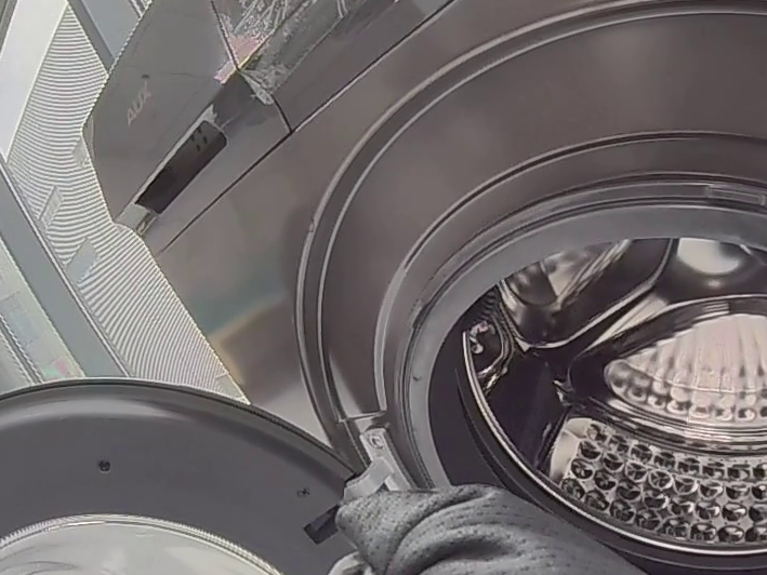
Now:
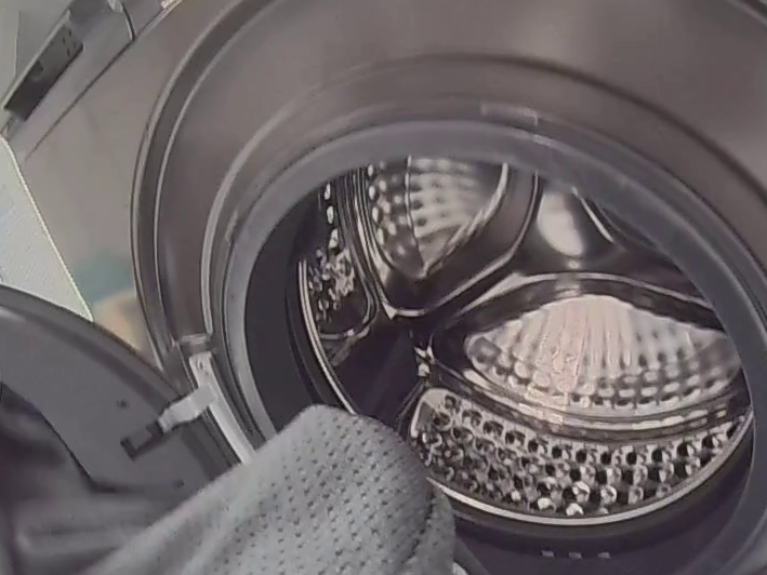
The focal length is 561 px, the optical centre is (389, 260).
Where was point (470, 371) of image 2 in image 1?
[611, 397]
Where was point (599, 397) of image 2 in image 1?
[750, 408]
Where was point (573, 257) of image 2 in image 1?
[714, 276]
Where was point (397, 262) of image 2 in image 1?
[530, 296]
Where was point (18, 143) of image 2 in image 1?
[155, 235]
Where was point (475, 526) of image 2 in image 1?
[654, 565]
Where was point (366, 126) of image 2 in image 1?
[570, 212]
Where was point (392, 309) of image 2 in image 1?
[526, 344]
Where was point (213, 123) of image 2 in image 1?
[387, 211]
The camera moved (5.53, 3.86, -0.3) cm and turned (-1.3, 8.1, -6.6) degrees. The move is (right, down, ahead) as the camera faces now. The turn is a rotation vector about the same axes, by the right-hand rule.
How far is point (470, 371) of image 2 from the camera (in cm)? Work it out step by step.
Same point in image 1: (611, 397)
Lens distortion: too large to triangulate
Depth by eye: about 64.5 cm
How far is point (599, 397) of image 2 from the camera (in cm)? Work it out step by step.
Same point in image 1: (750, 408)
Lens distortion: too large to triangulate
Depth by eye: about 55.9 cm
